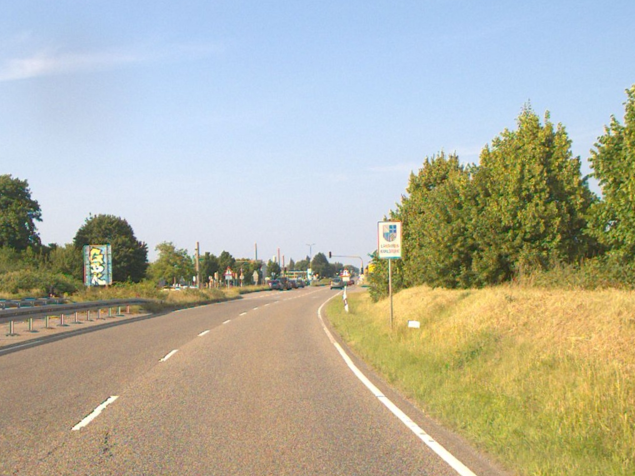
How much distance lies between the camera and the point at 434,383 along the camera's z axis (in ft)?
45.3

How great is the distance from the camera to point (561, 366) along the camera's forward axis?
12217mm

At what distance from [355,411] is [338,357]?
8601mm

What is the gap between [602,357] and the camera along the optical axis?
38.6 feet

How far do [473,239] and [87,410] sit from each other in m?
23.7

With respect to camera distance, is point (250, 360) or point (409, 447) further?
point (250, 360)

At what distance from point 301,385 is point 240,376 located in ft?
5.05

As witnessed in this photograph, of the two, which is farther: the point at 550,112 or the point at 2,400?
the point at 550,112

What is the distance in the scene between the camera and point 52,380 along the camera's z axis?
1485cm

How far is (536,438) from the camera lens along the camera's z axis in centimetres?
911

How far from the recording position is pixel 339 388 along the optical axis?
14620 millimetres

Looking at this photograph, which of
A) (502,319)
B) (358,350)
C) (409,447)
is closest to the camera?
(409,447)

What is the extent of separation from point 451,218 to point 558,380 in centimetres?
2407

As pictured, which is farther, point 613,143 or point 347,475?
point 613,143

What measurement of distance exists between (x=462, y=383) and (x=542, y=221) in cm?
2061

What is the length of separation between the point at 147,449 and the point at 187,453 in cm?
41

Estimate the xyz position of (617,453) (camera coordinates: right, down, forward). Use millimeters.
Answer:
(2446, 1686, 8404)

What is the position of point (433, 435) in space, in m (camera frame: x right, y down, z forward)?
(1.17, 1.92, 10.28)

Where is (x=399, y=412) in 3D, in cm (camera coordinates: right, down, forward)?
(97, 198, 1206)

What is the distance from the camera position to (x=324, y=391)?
1405 centimetres

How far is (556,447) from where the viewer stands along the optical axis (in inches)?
345

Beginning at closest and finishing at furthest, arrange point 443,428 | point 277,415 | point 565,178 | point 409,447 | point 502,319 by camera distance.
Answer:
point 409,447, point 443,428, point 277,415, point 502,319, point 565,178

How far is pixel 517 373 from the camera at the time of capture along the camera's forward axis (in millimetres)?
13123
